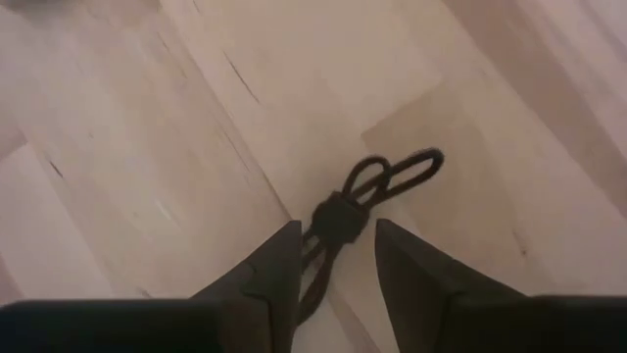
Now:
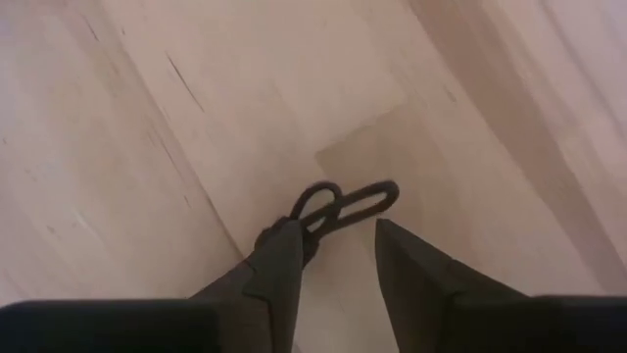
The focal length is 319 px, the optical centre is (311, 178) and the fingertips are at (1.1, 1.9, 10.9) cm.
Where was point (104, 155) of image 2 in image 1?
[175, 147]
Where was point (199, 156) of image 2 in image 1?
[257, 143]
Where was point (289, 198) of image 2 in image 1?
[339, 174]
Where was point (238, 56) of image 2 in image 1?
[287, 54]
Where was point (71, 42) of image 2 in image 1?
[145, 53]
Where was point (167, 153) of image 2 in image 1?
[229, 143]
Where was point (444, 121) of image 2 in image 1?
[479, 96]
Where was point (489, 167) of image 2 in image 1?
[525, 135]
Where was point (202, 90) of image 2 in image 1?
[257, 86]
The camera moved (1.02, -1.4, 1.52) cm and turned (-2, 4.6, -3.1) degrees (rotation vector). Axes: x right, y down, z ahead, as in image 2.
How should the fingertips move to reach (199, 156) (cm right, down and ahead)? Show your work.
In image 1: (257, 143)
Lens distortion: small
Without the rotation = (257, 143) rotated by (2, -4.6, 3.1) degrees = (232, 127)
Disparity in x = 232 - 199 = 33 px
Pixels from centre = 232 - 311 = -79 px
Depth = (focal length * move right - pixels from centre * move ahead) / disparity = (319 * 1.02 - (-79) * 1.52) / 33 = (325.38 - (-120.08)) / 33 = 445.46 / 33 = 13.5 cm
Right of the camera = (x - centre x) * depth / focal length = (199 - 311) * 13.5 / 319 = -4.7 cm
Down from the camera = (y - centre y) * depth / focal length = (156 - 178) * 13.5 / 319 = -0.9 cm
From the fingertips = (right, down, depth) - fingertips = (-4.7, -0.9, 13.5) - (1.1, 1.9, 10.9) = (-5.8, -2.8, 2.6) cm
If I closed now, would that point be between the fingertips? no
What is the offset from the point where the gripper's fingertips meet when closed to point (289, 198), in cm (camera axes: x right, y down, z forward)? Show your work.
In image 1: (339, 174)
Lens distortion: small
Without the rotation = (339, 174) rotated by (2, -4.6, 3.1) degrees = (314, 164)
Disparity in y = 164 - 198 = -34 px
Pixels from centre = 164 - 178 = -14 px
Depth = (focal length * move down - pixels from centre * move ahead) / disparity = (319 * (-1.4) - (-14) * 1.52) / (-34) = (-446.6 - (-21.28)) / (-34) = -425.32 / (-34) = 12.5 cm
Right of the camera = (x - centre x) * depth / focal length = (289 - 311) * 12.5 / 319 = -0.9 cm
Down from the camera = (y - centre y) * depth / focal length = (198 - 178) * 12.5 / 319 = 0.8 cm
From the fingertips = (right, down, depth) - fingertips = (-0.9, 0.8, 12.5) - (1.1, 1.9, 10.9) = (-2.0, -1.1, 1.6) cm
If I closed now, would that point be between the fingertips? no
